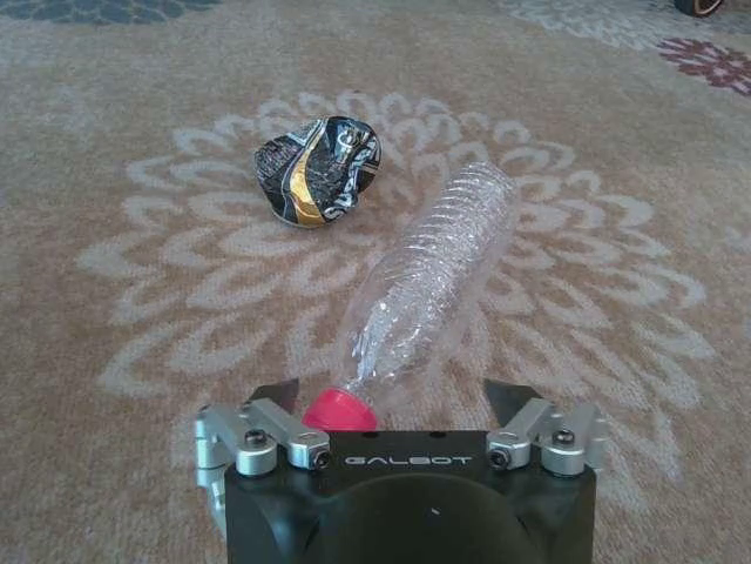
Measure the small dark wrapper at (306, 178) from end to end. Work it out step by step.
True size: about 9.0 cm
Endpoints: (266, 196), (379, 146)
Apparent size = sqrt((379 - 266)^2 + (196 - 146)^2) = 124 px
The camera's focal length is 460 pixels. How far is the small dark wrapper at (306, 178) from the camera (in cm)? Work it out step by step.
Depth = focal length * true size / apparent size = 460 * 9.0 / 124 = 33.4 cm
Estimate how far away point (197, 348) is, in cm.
26.1
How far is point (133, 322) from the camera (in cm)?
26.7
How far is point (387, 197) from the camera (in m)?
0.38
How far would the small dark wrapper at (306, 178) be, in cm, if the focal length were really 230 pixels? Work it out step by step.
Depth = focal length * true size / apparent size = 230 * 9.0 / 124 = 16.7 cm
